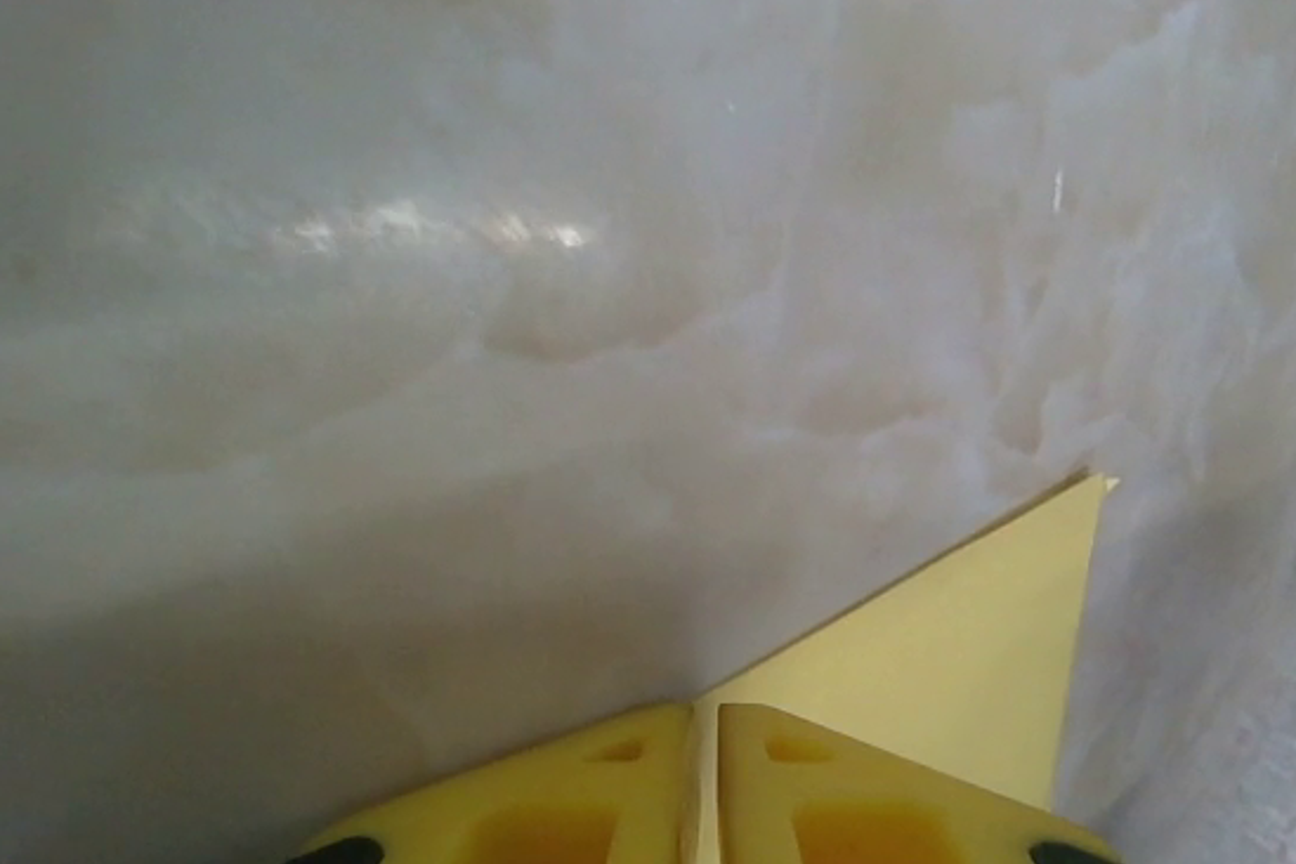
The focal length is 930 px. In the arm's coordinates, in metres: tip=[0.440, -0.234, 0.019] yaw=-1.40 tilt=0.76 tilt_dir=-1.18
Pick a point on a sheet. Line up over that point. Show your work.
Sheet: pixel (971, 638)
Spot straight below the gripper: (687, 737)
Error right in the picture: about 0.053 m
Error up in the picture: about -0.009 m (measured parallel to the ground, though from here the point appears above the landing spot)
Picture right, in the arm's axes = (cos(yaw), sin(yaw)) = (cos(-1.40), sin(-1.40)) = (0.170, -0.985)
Picture up, in the arm's axes = (-sin(yaw), cos(yaw)) = (0.985, 0.170)
Move = error right * picture right + error up * picture up = 0.053 * (0.170, -0.985) + (-0.009) * (0.985, 0.170) = (0.000, -0.054) m
New position = tip + move = (0.440, -0.234) + (0.000, -0.054) = (0.440, -0.288) m
Distance to move = sqrt(0.000^2 + (-0.054)^2) = 0.054 m
Lined up already (within 0.02 m)? 0.054 >= 0.02, so no
